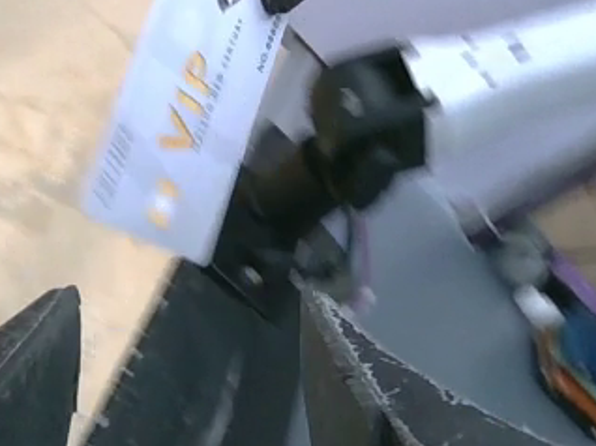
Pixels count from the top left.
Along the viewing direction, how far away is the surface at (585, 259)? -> Around 88.6 cm
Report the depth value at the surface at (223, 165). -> Around 19.9 cm
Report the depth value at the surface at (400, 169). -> Around 47.3 cm
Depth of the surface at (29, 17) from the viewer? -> Around 46.6 cm
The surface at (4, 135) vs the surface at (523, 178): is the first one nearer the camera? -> Yes
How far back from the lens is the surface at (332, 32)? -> Around 77.7 cm
